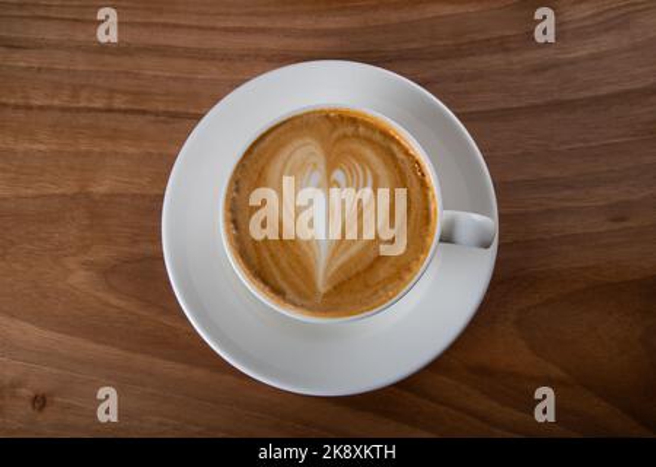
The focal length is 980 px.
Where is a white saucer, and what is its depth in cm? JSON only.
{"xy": [290, 336], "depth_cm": 44.3}
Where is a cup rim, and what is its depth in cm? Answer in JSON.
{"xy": [414, 278], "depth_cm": 42.3}
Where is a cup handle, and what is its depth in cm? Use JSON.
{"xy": [467, 229], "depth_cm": 41.5}
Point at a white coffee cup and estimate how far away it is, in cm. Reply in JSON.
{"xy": [442, 234], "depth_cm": 41.8}
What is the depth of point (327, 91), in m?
0.454
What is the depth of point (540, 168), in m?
0.479
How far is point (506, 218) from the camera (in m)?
0.476
